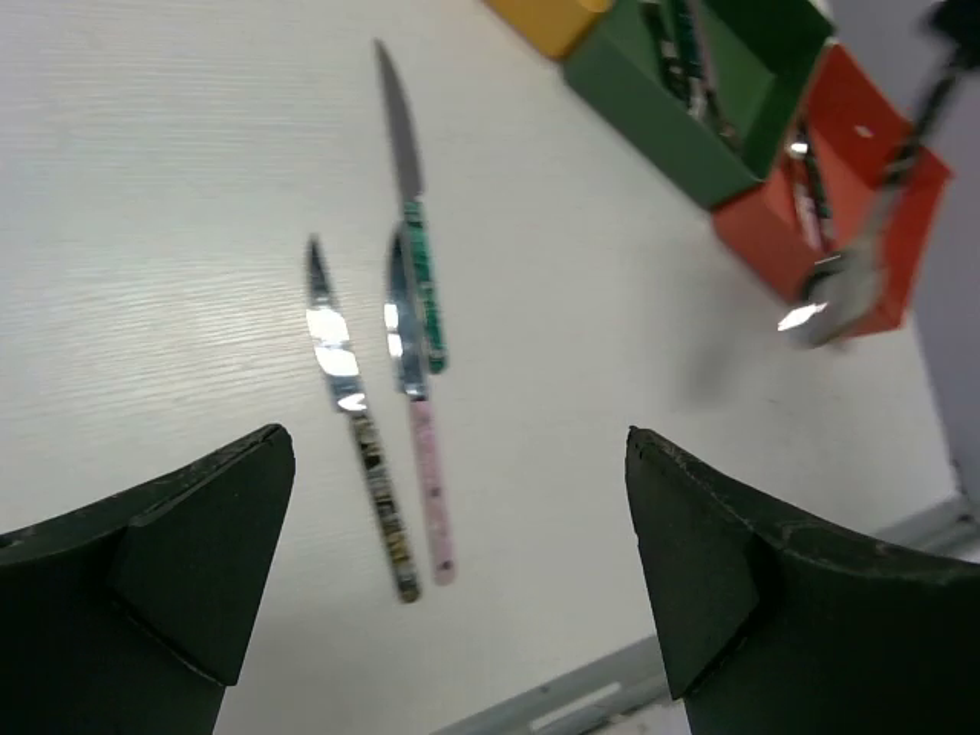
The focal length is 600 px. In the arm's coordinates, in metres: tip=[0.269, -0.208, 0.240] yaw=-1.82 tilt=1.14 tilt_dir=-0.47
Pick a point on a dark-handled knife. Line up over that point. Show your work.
Dark-handled knife: at (328, 328)
Going straight down, the gripper lands at: (305, 472)
Offset right in the image ≈ 0.007 m
Offset up in the image ≈ 0.089 m
Image right, in the arm's axes = (cos(yaw), sin(yaw)) = (cos(-1.82), sin(-1.82)) = (-0.247, -0.969)
Image up, in the arm's axes = (-sin(yaw), cos(yaw)) = (0.969, -0.247)
Move = offset right × image right + offset up × image up = 0.007 × (-0.247, -0.969) + 0.089 × (0.969, -0.247) = (0.085, -0.029) m
Target = tip + move = (0.269, -0.208) + (0.085, -0.029) = (0.354, -0.237) m
Length of the move = √(0.085² + (-0.029)²) = 0.090 m
Lined up before moving (within 0.02 m)? 0.090 ≥ 0.02, so no
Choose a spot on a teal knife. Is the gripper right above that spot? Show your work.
Teal knife: at (395, 106)
Going straight down, the gripper lands at: (305, 472)
Offset right in the image ≈ 0.043 m
Offset up in the image ≈ 0.250 m
Image right, in the arm's axes = (cos(yaw), sin(yaw)) = (cos(-1.82), sin(-1.82)) = (-0.247, -0.969)
Image up, in the arm's axes = (-sin(yaw), cos(yaw)) = (0.969, -0.247)
Move = offset right × image right + offset up × image up = 0.043 × (-0.247, -0.969) + 0.250 × (0.969, -0.247) = (0.232, -0.103) m
Target = tip + move = (0.269, -0.208) + (0.232, -0.103) = (0.501, -0.311) m
Length of the move = √(0.232² + (-0.103)²) = 0.254 m
Lined up (within 0.02 m)? 0.254 ≥ 0.02, so no
